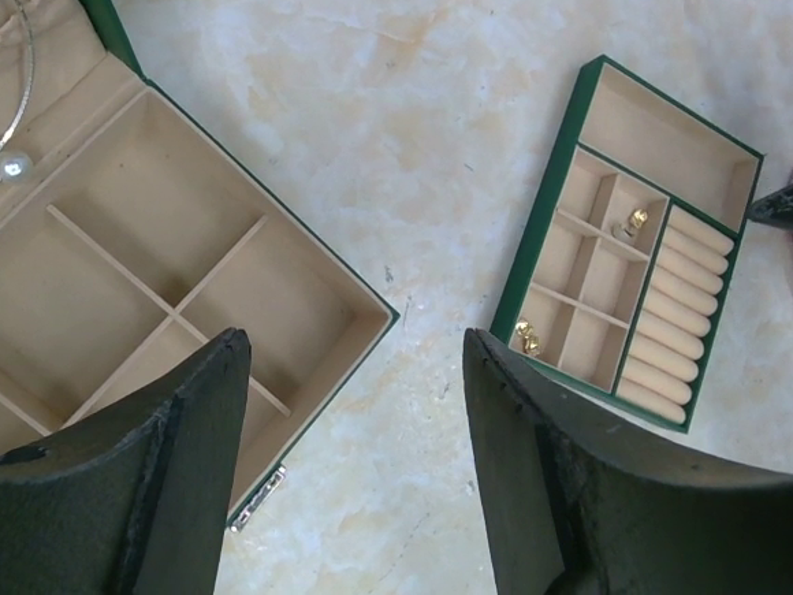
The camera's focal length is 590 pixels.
Relative to the jaws, the side-to-side position of the small tan wooden compartment tray at column 624, row 263 is 19.1 centimetres to the right.
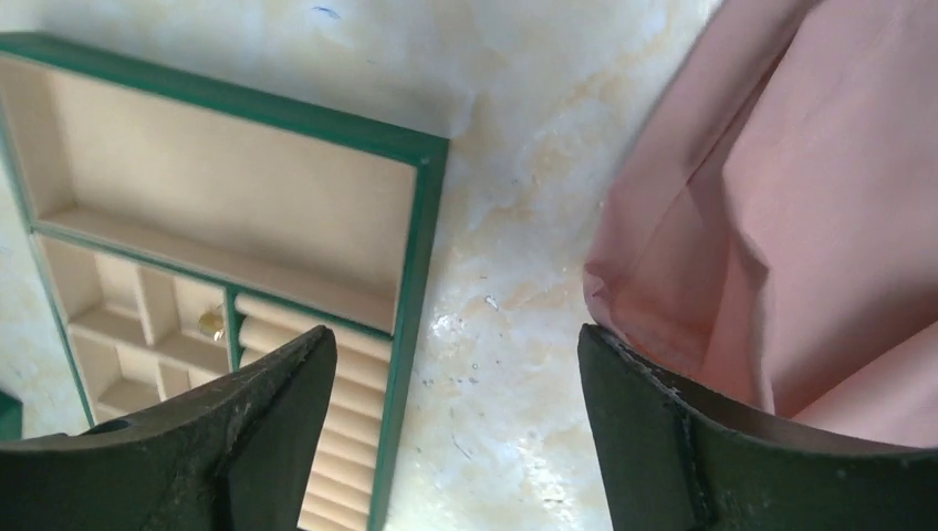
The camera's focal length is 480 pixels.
Relative to the jaws, the side-to-side position of the small tan wooden compartment tray at column 229, row 204 is 8.9 centimetres to the left.
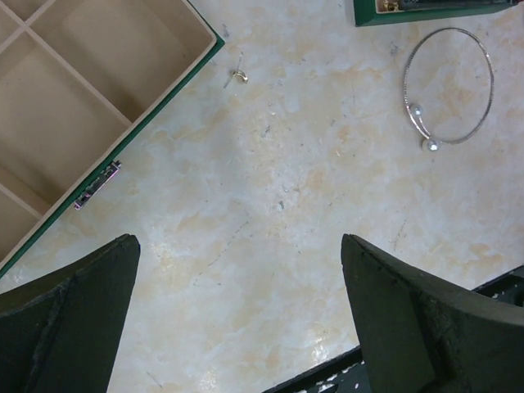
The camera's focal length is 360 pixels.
Relative to the jaws, the side-to-side position of the small tan wooden compartment tray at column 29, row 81 is 13.8 centimetres to the left.
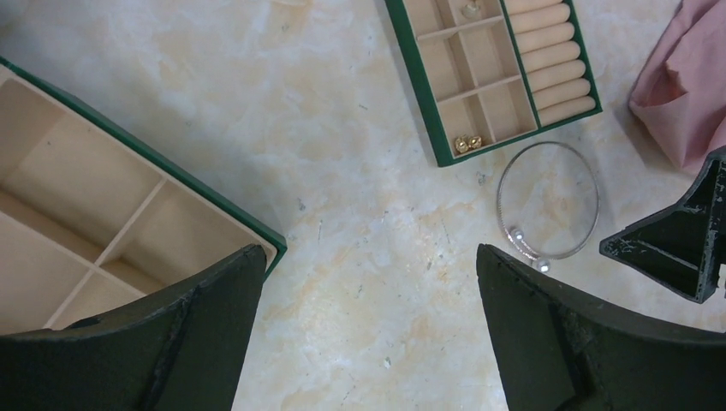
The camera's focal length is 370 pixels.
Relative to the jaws, the side-to-side position of the tiny gold-coloured bead at column 460, row 143 is 7.5 centimetres to the right.
